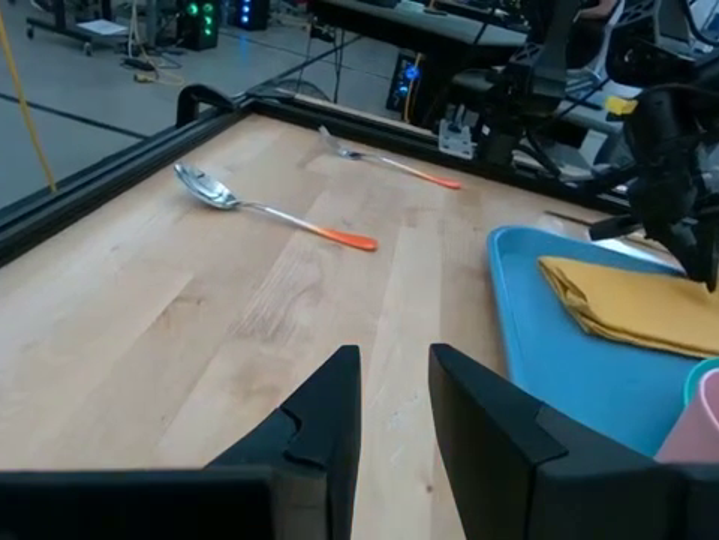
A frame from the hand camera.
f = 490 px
Out of the surface at (3, 161) and the surface at (53, 57), which one is the farther away? -> The surface at (53, 57).
In this picture, how far from the camera is the surface at (459, 387)? -> 3.3 in.
Tell me the distance from the viewpoint to the surface at (535, 423). -> 2.7 in.
The surface at (683, 98): more than 15 in from the lens or not? Reply YES or NO. -> YES.
How far off is the surface at (280, 216) from whoever took this picture? -> 18.5 in.
What distance is the surface at (634, 261) from the camera at? -> 20.7 in.
dist the surface at (459, 387) to the surface at (634, 261)? -> 20.6 in.
